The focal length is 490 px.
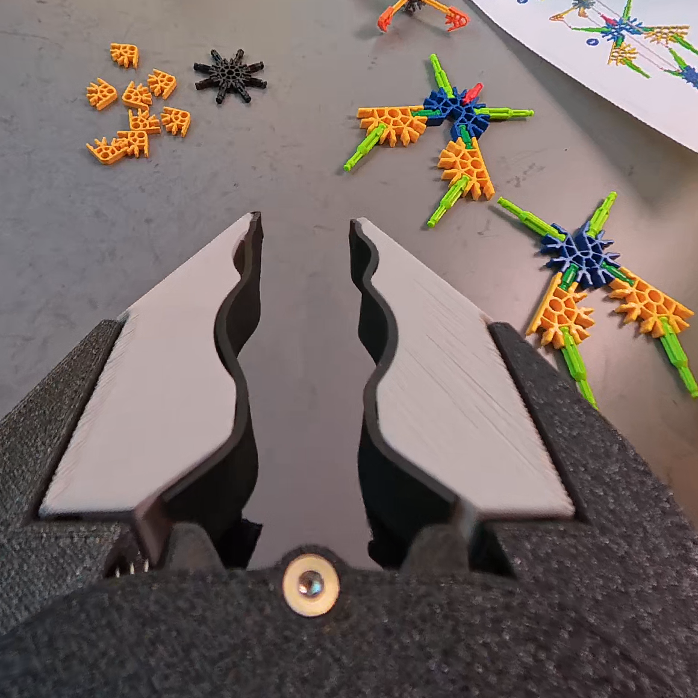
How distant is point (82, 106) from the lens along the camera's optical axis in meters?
0.221

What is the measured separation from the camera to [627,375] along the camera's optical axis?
234 mm

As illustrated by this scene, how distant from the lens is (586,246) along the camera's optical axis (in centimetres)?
24.5

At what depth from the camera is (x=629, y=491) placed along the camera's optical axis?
73mm

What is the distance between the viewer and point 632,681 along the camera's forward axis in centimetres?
5.3

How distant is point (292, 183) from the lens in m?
0.231

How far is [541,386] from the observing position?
8.7 cm

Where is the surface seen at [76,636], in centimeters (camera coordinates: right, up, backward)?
(-2.7, -2.7, -5.1)

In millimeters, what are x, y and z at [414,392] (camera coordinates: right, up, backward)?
(10, -6, -84)

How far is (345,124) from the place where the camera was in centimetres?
24.9

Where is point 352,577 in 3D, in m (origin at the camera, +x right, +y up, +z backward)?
(0.000, -0.024, -0.058)

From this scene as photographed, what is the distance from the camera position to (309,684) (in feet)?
0.165
